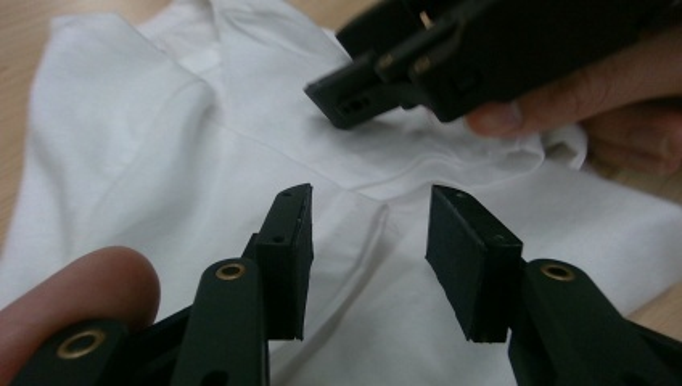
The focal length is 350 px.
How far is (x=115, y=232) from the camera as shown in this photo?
0.11m

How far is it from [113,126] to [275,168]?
0.263 ft

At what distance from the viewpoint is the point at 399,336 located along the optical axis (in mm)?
97

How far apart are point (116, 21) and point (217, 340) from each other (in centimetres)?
21.8

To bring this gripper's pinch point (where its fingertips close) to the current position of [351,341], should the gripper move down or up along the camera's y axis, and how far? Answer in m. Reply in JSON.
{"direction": "down", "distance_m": 0.034}

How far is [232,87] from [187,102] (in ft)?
0.08

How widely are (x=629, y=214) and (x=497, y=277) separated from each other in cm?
9.8

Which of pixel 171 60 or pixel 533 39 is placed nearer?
pixel 533 39

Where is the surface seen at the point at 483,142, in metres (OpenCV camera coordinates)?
(0.062, -0.022, 0.153)

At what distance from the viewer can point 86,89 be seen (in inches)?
6.82

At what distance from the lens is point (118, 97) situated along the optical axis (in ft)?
0.56

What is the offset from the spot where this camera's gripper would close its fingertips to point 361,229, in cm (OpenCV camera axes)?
(-0.3, 0.5, 0.8)

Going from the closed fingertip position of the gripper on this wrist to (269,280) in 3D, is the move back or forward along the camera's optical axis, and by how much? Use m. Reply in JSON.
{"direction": "back", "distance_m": 0.043}

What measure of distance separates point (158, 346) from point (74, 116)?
152 millimetres

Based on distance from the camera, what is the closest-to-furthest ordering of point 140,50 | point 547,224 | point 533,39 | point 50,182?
point 533,39, point 547,224, point 50,182, point 140,50

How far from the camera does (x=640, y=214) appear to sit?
12.9cm

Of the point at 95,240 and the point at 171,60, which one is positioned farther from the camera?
the point at 171,60

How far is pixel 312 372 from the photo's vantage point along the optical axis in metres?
0.10

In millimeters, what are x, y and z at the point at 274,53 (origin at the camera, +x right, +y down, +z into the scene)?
(-37, -77, 193)

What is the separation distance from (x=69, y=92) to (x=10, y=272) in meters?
0.10

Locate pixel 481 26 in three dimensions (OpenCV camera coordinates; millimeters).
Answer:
(36, -43, 89)

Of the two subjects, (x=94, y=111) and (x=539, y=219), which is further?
(x=94, y=111)

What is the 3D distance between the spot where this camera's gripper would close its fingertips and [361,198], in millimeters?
29

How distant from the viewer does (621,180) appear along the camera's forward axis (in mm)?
150

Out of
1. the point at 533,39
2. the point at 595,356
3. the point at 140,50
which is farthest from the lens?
the point at 140,50

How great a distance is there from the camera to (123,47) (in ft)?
0.62

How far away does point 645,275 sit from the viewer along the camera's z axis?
4.80 inches
